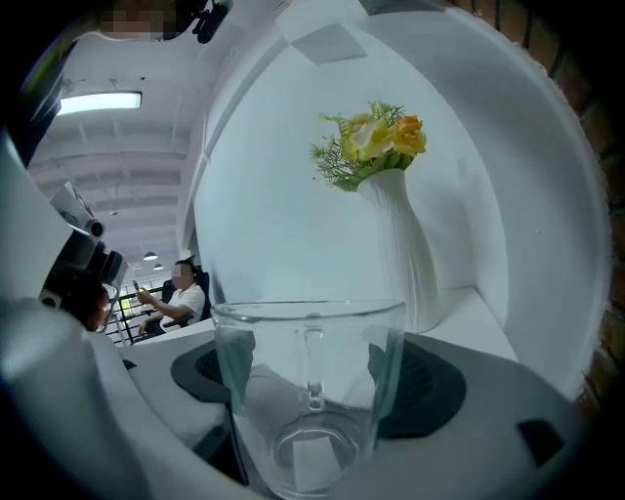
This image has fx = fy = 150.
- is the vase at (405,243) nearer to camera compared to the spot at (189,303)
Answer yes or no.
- yes
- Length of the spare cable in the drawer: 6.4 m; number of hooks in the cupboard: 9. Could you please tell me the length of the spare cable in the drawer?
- The spare cable in the drawer is 6.4 m long.
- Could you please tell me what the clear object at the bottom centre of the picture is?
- It is a clear glass mug with a handle.
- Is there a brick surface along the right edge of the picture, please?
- Yes, there is.
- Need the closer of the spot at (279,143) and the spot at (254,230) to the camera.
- the spot at (279,143)
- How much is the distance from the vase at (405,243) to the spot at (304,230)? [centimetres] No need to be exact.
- 34 centimeters
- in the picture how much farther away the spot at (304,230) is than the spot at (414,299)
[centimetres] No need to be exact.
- 31 centimeters
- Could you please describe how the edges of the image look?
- The corners are dark and the view is curved, as with a fisheye lens.
